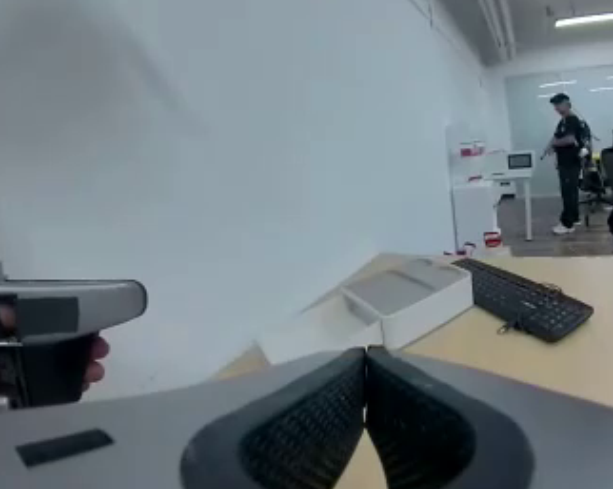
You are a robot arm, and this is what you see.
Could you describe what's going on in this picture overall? A gripper with dark, textured fingers reaches toward a light wooden table beside a plain pale wall. In the background, a person in dark clothes and a cap stands in a bright room that looks like an office or workshop.
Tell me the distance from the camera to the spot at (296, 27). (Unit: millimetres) around 719 millimeters
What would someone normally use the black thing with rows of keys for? It is normally used for typing text and commands into a computer.
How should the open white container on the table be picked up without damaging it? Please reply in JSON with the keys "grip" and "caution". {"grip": "Hold it gently by its side walls and keep it level", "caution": "Avoid squeezing hard, since the thin walls could bend"}
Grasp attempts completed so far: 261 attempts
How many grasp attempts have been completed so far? So far, 261 grasp attempts have been completed.
